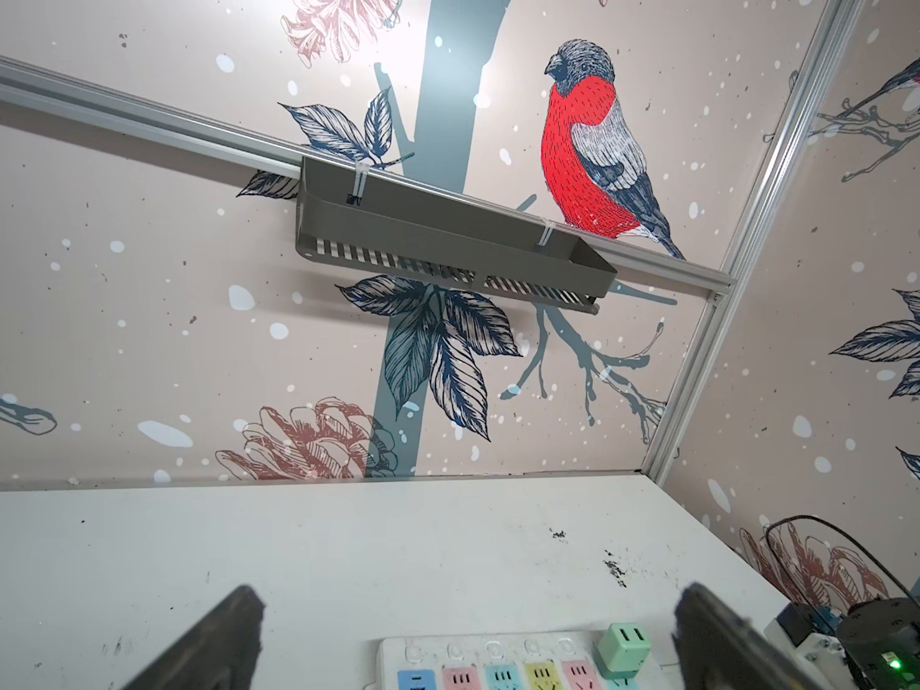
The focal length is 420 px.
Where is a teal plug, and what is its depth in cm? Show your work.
Position in the image: (620, 655)
Edges: (601, 639), (641, 664)
Span in pixels = √((641 - 601)² + (664 - 639)²) = 47 px
Real span ≈ 4.5 cm
Depth = focal length × real span / span in pixels = 420 × 4.5 / 47 = 40.2 cm
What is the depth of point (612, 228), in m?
0.729
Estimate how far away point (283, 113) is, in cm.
50.3
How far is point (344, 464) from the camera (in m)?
0.690
